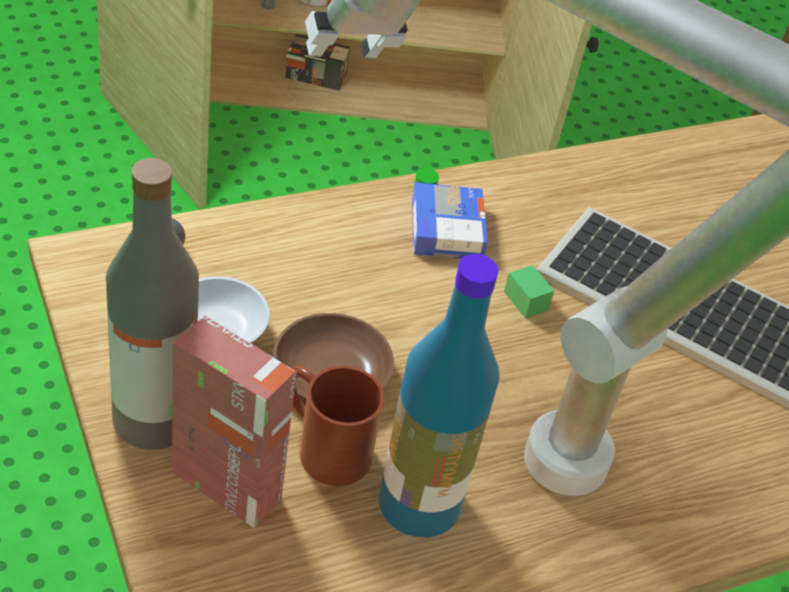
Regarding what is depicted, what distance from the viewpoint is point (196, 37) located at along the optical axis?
217.4cm

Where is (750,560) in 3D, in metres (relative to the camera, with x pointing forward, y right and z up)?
(1.156, 0.324, -0.240)

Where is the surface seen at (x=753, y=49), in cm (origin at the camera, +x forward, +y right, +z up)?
(83.3, 23.5, 16.2)

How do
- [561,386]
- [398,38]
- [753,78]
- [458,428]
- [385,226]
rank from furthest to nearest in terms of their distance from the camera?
1. [385,226]
2. [561,386]
3. [398,38]
4. [458,428]
5. [753,78]

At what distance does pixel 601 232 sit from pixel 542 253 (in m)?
0.073

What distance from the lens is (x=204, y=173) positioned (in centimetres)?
237.5

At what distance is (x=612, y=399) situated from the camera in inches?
43.55

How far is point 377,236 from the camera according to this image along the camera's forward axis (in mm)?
1389

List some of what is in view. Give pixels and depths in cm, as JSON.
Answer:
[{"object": "box", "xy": [230, 419], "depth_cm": 103.0}, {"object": "bottle", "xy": [442, 410], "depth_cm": 99.9}]

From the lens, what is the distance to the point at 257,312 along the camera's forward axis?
49.94 inches

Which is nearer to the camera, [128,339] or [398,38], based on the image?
[128,339]

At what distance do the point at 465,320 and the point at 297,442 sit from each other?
0.291m

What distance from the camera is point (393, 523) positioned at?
1126mm

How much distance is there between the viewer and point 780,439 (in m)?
1.261

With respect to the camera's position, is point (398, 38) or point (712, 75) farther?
point (398, 38)

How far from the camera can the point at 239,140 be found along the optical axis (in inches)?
101.98

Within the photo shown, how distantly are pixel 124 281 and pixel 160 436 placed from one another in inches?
7.34

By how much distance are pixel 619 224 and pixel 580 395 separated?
0.379 m
